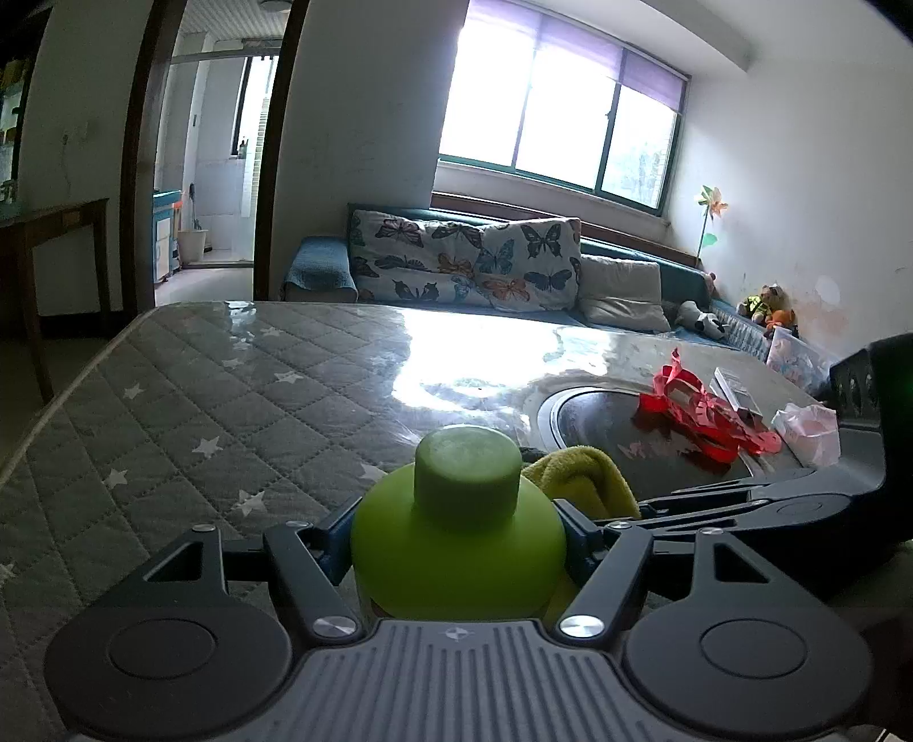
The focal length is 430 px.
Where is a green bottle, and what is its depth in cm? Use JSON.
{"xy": [456, 541], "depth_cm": 10.3}
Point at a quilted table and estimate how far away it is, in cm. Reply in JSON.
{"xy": [170, 411], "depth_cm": 29.1}
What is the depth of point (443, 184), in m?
2.437
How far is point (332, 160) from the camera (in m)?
1.674
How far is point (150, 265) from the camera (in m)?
1.768
